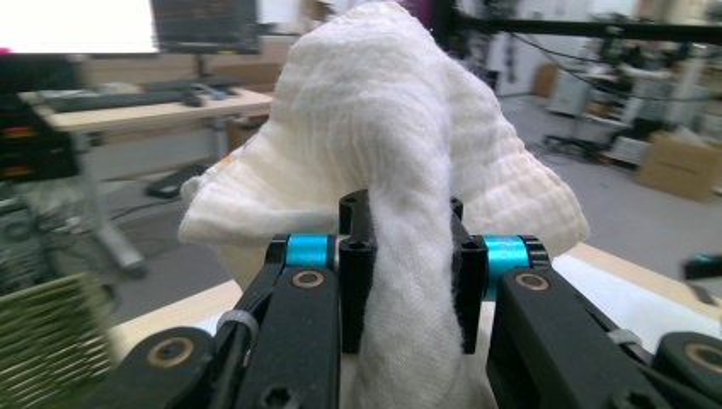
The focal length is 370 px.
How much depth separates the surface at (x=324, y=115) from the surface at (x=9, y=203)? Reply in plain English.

Something like 1.16m.

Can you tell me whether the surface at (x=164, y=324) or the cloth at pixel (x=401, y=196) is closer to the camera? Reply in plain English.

Should be the cloth at pixel (x=401, y=196).

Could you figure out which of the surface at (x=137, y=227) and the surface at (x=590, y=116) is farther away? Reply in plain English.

The surface at (x=590, y=116) lies farther out.

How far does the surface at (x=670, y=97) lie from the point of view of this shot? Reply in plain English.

The surface at (x=670, y=97) sits about 2.97m away.

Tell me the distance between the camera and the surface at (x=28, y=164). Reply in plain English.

It's roughly 2.14m from the lens.

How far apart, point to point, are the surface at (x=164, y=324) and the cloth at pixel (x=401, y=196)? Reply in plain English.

Looks like 0.44m.

